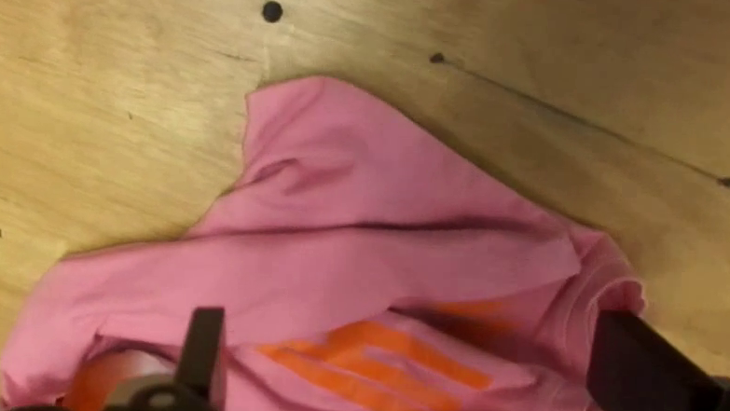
So how far away from us is the surface at x=470, y=226 in this picture?
Answer: Roughly 31.9 cm.
Given 70 cm, is the surface at x=557, y=299 nearer the camera than that?
Answer: Yes.
For this image, determine the depth of the surface at x=605, y=314.
Answer: Roughly 16.2 cm.
I'm wondering how far the surface at x=470, y=226 is from the surface at x=527, y=355.
Answer: Roughly 6.3 cm.
At what distance from the camera does the surface at x=135, y=327 appear?
Answer: Roughly 31.5 cm.
What's the distance from my viewpoint to the surface at x=392, y=209?
Answer: Roughly 31.1 cm.
Is the surface at x=527, y=355 out past 14 cm from the camera?
Answer: Yes.
